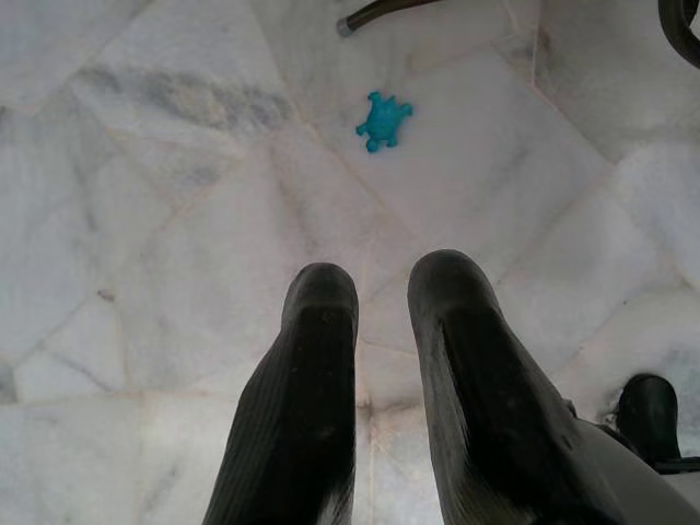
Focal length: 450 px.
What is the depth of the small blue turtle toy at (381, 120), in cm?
70.5
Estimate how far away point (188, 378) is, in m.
0.711
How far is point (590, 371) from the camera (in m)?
0.642
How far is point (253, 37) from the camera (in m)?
0.733
